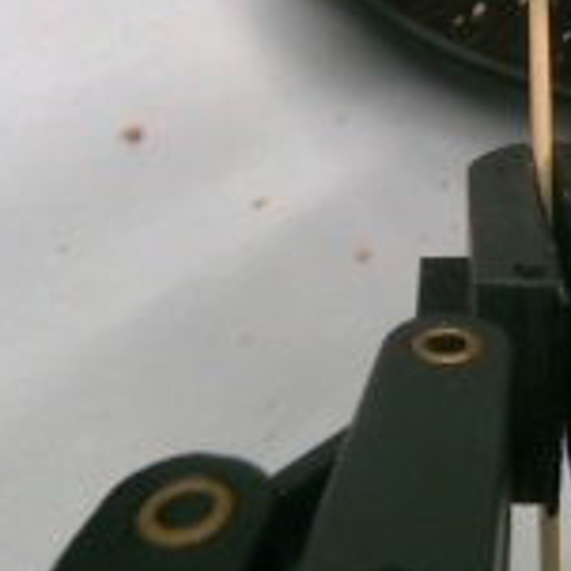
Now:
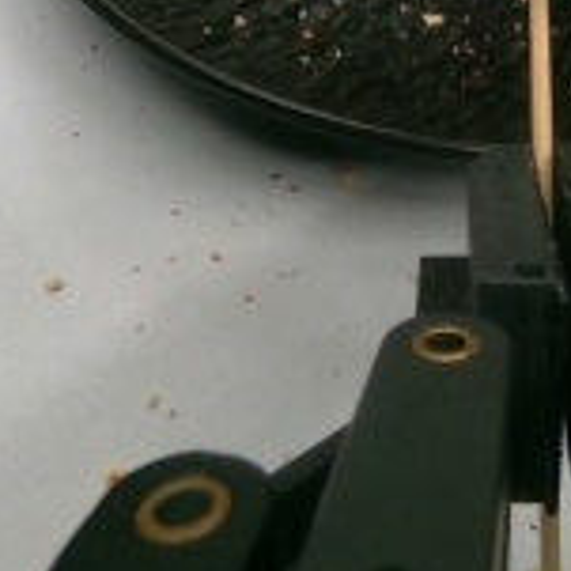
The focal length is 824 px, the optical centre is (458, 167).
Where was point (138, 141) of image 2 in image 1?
[395, 123]
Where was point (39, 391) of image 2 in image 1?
[373, 345]
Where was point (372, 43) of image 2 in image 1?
out of view
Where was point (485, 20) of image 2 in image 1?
out of view
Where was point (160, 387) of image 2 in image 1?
hidden
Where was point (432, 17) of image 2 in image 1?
out of view
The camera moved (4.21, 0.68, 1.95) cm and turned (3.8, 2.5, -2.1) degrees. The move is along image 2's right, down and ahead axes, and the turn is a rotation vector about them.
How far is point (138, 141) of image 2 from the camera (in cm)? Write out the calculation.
Match in image 1: (395, 123)
Lens distortion: small
Corrected for the turn = (395, 123) rotated by (-3.8, -2.5, 2.1) degrees = (359, 175)
Disparity in x = 359 - 138 = 221 px
Pixels from centre = 359 - 458 = -99 px
Depth = (focal length · move right - pixels from centre · move ahead) / disparity = (824 · 4.21 - (-99) · 1.95) / 221 = (3469.04 - (-193.05)) / 221 = 3662.09 / 221 = 16.6 cm
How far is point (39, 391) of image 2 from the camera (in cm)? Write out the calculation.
Match in image 1: (373, 345)
Lens distortion: small
Corrected for the turn = (373, 345) rotated by (-3.8, -2.5, 2.1) degrees = (327, 400)
Disparity in x = 327 - 39 = 288 px
Pixels from centre = 327 - 458 = -131 px
Depth = (focal length · move right - pixels from centre · move ahead) / disparity = (824 · 4.21 - (-131) · 1.95) / 288 = (3469.04 - (-255.45)) / 288 = 3724.49 / 288 = 12.9 cm
